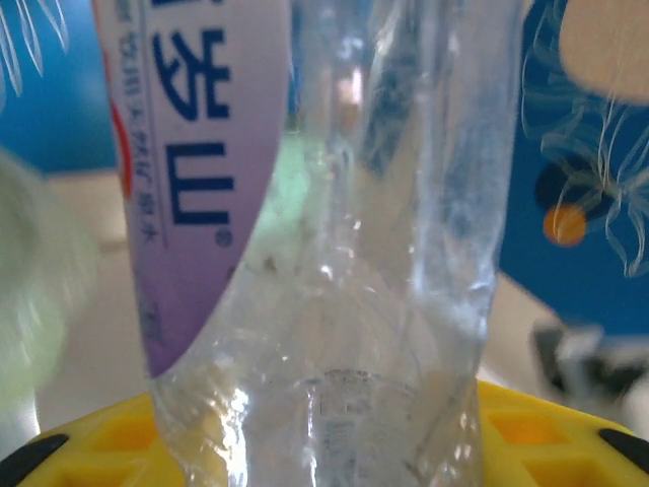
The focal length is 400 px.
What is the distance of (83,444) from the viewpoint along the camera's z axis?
62 mm

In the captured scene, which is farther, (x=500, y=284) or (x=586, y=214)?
(x=500, y=284)

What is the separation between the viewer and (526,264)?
26.69 inches

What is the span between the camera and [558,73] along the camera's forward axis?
1.921ft

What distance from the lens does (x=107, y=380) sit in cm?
47.8

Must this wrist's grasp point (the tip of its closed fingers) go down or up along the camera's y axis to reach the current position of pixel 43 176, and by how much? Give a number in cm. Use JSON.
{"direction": "up", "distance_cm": 12.4}

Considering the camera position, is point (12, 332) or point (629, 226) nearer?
point (12, 332)

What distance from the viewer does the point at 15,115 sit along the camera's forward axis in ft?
1.53

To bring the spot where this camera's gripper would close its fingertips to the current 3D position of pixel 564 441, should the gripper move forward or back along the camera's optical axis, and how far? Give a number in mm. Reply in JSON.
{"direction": "back", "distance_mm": 31}

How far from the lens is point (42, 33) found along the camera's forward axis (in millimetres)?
439

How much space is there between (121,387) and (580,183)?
0.70 metres

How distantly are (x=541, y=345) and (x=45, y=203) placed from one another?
0.34 meters

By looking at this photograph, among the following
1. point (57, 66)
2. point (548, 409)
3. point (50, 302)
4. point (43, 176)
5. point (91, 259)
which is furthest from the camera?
point (43, 176)

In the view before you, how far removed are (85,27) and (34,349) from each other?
40.5 cm

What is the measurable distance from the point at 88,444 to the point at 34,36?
536 millimetres

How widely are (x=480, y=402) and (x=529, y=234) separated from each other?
0.67 m

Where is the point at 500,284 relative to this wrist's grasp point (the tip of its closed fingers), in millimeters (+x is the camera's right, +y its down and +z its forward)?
(315, 40, 624)

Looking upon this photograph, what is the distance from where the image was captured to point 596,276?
1.992 ft

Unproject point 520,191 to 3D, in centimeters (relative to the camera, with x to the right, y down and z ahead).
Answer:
(32.6, -8.6, 66.2)

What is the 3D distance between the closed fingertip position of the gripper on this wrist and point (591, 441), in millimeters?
52

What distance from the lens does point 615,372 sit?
0.21 m

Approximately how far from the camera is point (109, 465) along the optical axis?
59mm

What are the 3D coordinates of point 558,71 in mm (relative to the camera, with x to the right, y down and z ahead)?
(346, -254, 585)

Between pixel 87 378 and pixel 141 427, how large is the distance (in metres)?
0.49

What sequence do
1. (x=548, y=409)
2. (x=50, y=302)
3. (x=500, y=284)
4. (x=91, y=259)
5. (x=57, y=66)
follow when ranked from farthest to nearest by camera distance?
(x=500, y=284) > (x=57, y=66) > (x=91, y=259) > (x=50, y=302) > (x=548, y=409)

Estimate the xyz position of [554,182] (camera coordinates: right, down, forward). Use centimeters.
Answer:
(36.0, -9.6, 62.2)
